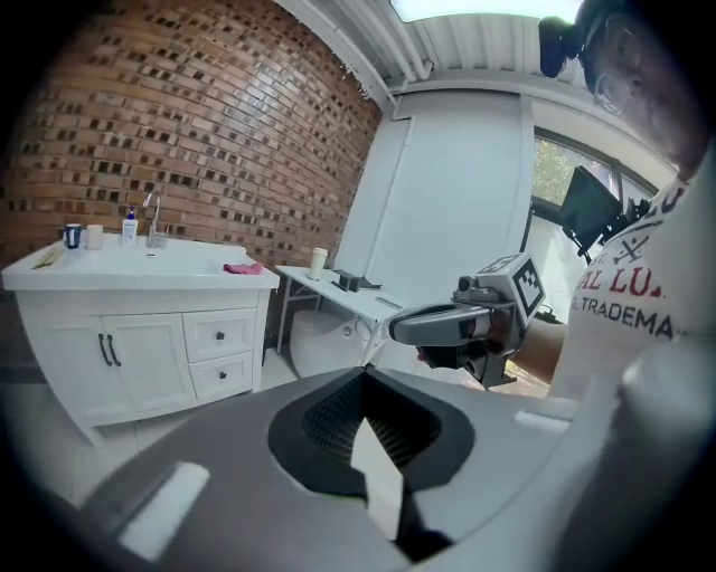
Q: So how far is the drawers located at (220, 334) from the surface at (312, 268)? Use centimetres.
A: 64.2 cm
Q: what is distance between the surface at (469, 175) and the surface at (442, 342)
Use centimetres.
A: 171.5 cm
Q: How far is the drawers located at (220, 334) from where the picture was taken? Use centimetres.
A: 55.2 cm
